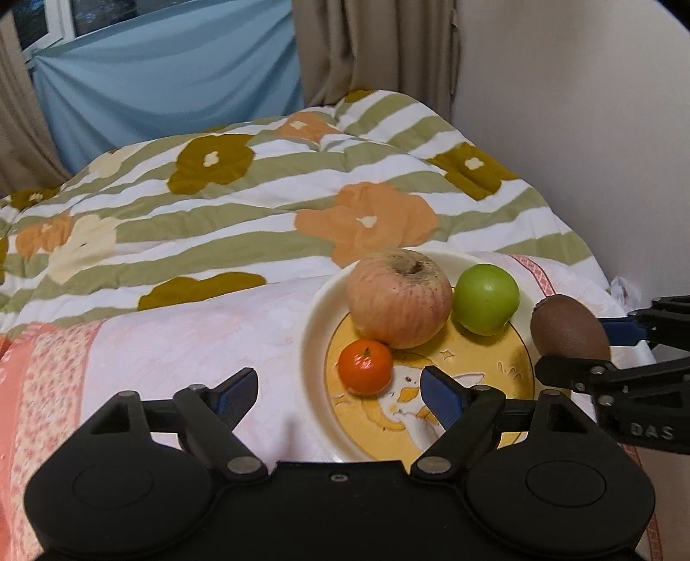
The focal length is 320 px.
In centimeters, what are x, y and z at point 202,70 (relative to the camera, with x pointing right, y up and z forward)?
(-54.9, 91.7, 96.0)

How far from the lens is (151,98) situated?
3.159ft

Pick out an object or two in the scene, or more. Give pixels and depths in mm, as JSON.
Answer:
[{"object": "plate", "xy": [315, 319], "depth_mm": 227}, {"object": "large reddish apple", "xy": [399, 298], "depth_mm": 192}, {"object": "blue cloth", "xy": [173, 74], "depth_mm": 925}, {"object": "small mandarin", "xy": [365, 367], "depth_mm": 201}, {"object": "green apple", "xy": [486, 299], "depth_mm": 214}, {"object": "quilt", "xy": [259, 190], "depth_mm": 677}]

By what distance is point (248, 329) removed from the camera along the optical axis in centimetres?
25.7

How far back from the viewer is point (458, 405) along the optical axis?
10.4 centimetres

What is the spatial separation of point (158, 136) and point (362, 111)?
2.871ft

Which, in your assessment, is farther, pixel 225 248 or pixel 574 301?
pixel 225 248

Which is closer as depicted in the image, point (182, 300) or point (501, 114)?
point (182, 300)

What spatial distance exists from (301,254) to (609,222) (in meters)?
0.814

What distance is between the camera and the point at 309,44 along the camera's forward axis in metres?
0.857

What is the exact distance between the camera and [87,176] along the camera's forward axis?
850mm

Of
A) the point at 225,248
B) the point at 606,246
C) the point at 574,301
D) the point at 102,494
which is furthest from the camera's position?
the point at 606,246

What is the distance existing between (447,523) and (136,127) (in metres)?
1.527

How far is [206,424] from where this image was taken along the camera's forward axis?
0.079 m

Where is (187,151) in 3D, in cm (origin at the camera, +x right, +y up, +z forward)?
(-43.6, 42.7, 78.1)

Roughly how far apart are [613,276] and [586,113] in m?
0.458

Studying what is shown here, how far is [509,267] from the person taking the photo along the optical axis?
29.5 centimetres

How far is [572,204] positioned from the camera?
0.746m
